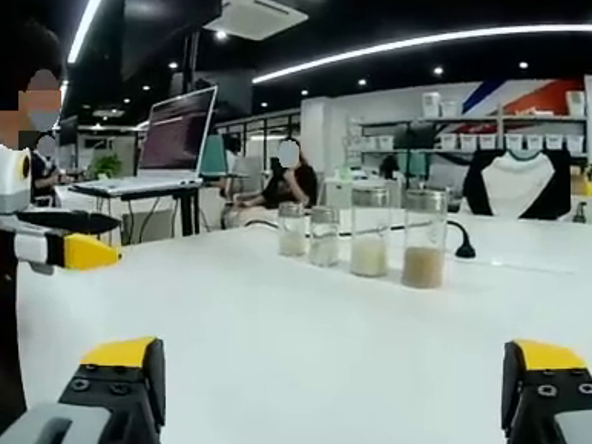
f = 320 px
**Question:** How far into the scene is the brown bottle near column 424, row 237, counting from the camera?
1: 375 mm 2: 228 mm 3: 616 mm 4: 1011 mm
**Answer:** 1

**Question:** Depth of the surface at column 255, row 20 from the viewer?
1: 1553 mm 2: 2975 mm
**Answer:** 2

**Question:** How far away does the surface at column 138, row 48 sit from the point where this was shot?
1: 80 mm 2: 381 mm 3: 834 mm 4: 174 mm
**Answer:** 3

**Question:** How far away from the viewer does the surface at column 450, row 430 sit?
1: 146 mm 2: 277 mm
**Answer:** 1

